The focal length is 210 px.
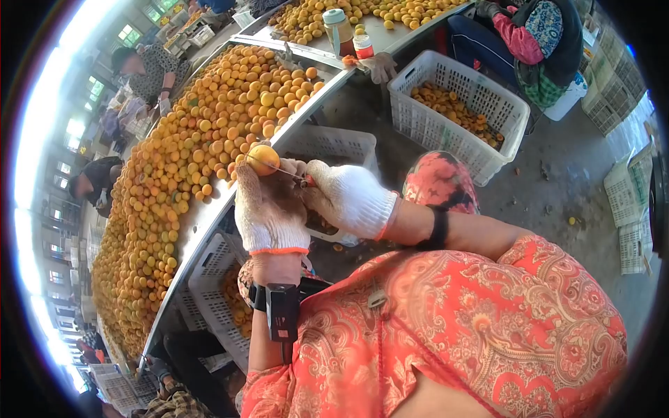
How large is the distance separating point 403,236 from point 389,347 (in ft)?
0.420

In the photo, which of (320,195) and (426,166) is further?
(426,166)

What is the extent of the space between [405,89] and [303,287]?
0.830m

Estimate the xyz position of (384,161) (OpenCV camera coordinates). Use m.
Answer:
(0.199, -0.205, 0.964)

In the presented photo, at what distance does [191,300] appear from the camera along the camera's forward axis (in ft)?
2.638

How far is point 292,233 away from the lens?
23.9 centimetres

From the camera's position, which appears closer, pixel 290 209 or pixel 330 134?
pixel 290 209

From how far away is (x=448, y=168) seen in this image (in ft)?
1.152

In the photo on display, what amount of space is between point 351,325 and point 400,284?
0.071 meters

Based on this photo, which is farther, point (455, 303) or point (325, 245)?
point (325, 245)

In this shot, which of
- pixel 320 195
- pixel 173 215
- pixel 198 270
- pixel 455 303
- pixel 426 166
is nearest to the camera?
pixel 455 303

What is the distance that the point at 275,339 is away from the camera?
19.9 centimetres

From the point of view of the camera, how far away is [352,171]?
25.0cm

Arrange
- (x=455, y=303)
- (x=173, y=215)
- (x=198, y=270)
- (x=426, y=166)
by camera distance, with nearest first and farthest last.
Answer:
1. (x=455, y=303)
2. (x=426, y=166)
3. (x=173, y=215)
4. (x=198, y=270)

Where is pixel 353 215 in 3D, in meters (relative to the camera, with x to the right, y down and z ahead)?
(0.014, 0.011, 0.241)

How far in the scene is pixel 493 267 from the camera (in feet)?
0.550

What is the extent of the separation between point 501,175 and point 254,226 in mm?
997

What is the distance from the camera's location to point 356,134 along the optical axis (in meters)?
0.664

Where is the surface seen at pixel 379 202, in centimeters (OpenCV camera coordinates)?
(4.4, -0.4, 24.8)

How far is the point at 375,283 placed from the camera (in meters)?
0.261

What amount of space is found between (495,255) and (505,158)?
1.613ft

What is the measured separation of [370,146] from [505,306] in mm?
594

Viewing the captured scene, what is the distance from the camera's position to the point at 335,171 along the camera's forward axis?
246mm
